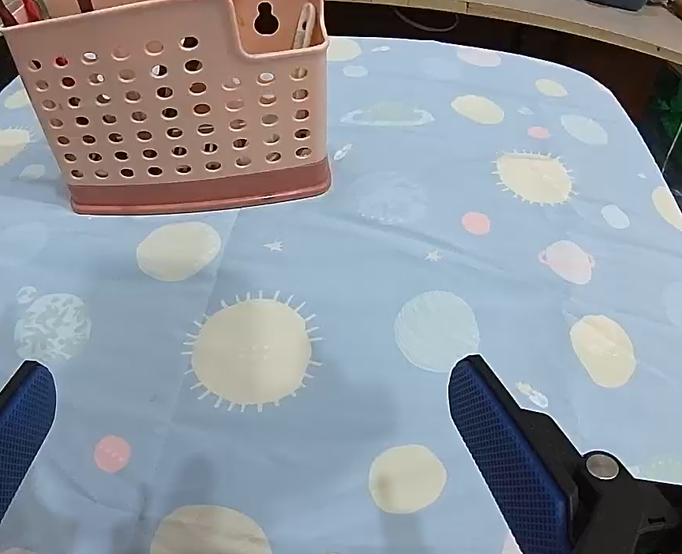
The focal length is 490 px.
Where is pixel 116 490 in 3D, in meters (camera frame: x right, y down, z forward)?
(-0.101, 0.105, 0.199)

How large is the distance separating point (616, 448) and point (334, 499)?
150 millimetres

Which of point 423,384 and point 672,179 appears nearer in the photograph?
point 423,384

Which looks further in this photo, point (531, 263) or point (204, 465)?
point (531, 263)

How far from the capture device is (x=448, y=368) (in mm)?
248

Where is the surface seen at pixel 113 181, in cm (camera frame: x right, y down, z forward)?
(-14.8, -6.2, 29.1)

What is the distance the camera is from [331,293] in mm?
273

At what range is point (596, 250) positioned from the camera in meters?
0.302

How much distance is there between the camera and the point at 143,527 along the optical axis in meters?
0.190

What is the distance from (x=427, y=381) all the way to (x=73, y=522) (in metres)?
0.187

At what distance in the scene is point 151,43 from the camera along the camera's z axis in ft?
0.728

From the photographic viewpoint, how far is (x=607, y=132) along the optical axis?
0.397 metres

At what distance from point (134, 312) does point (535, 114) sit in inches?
14.53

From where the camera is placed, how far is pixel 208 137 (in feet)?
0.901

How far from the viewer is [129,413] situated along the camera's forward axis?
224 millimetres

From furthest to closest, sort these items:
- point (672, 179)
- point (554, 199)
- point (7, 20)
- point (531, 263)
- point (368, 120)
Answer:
point (672, 179), point (368, 120), point (554, 199), point (531, 263), point (7, 20)

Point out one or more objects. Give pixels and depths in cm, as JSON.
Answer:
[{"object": "blue planet-print tablecloth", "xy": [369, 298], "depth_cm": 27.3}, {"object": "pink perforated utensil holder", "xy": [184, 102], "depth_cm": 25.1}, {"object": "white utensil", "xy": [303, 23], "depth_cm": 27.8}]

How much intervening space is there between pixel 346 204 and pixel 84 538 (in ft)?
0.818
